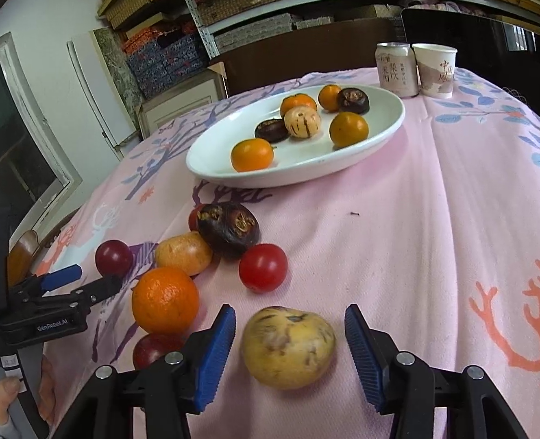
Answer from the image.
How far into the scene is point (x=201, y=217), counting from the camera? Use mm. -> 168 millimetres
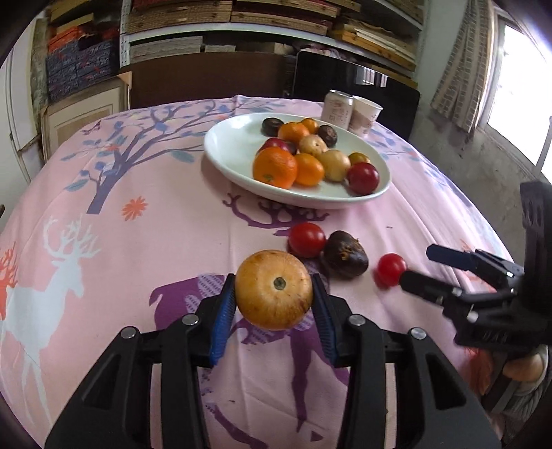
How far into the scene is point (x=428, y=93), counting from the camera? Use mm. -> 1007 millimetres
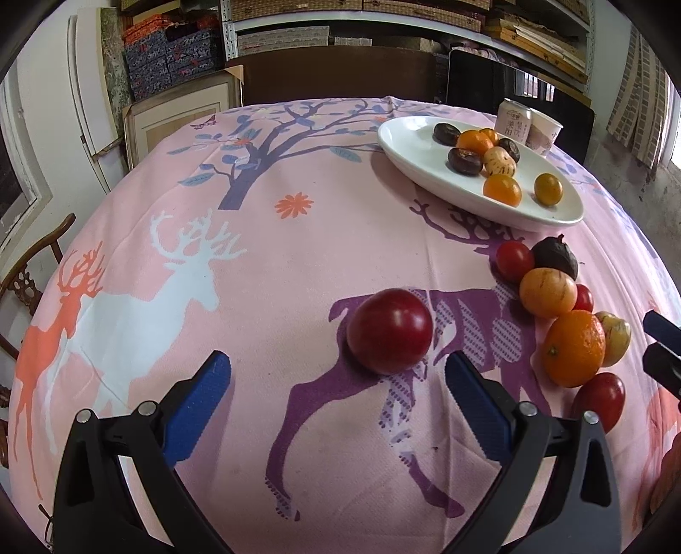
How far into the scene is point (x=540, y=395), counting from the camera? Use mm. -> 109 millimetres
